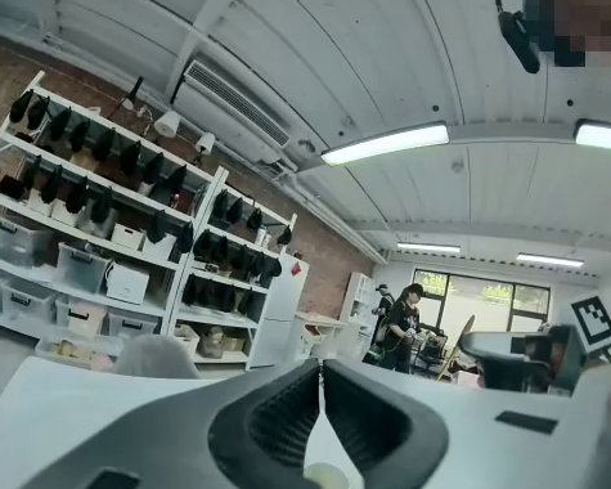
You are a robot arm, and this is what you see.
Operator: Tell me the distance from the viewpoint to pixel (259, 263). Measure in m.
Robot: Approx. 2.195 metres.
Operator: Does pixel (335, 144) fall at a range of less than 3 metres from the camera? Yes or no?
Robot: Yes.
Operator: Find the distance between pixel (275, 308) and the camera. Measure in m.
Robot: Approx. 2.547 metres.
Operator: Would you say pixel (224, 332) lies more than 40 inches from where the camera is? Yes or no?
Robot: Yes.
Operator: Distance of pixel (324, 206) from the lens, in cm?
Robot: Approx. 349.9 centimetres.
